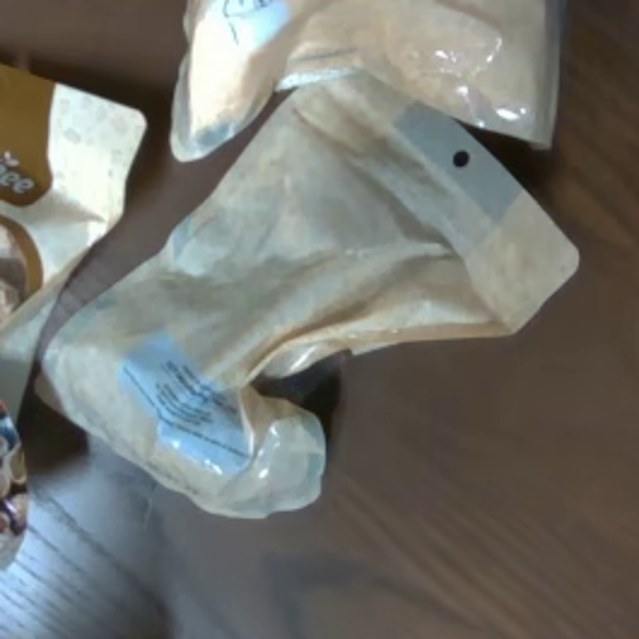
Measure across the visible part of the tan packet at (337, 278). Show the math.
Physical span ≈ 20.2 cm
Edge pixels: (148, 468), (474, 143)
Span in pixels = √((474 − 148)² + (468 − 143)²) = 460 px
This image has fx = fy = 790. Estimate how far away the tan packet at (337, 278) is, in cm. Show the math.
Depth = focal length × physical span / span in pixels = 790 × 20.2 / 460 = 34.7 cm
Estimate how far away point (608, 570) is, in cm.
38.1
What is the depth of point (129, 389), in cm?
33.4
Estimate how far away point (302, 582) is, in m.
0.378
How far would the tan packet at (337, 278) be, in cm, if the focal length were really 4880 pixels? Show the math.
Depth = focal length × physical span / span in pixels = 4880 × 20.2 / 460 = 214.3 cm
